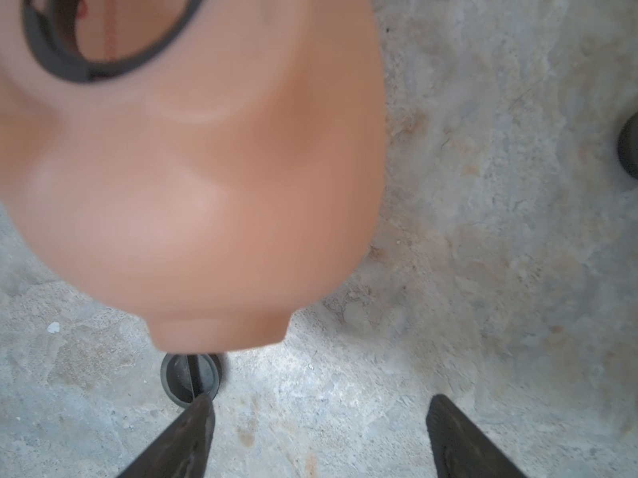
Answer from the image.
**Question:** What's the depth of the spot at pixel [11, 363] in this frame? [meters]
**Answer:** about 0.172 meters

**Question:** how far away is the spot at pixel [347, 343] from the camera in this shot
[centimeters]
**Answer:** about 14.2 centimeters

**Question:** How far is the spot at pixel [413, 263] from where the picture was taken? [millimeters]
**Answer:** about 138 millimeters

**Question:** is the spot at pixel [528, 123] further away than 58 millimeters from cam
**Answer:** yes

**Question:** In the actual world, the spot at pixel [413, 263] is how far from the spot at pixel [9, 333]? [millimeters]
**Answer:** about 255 millimeters

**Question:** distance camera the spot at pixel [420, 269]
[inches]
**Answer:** about 5.4 inches

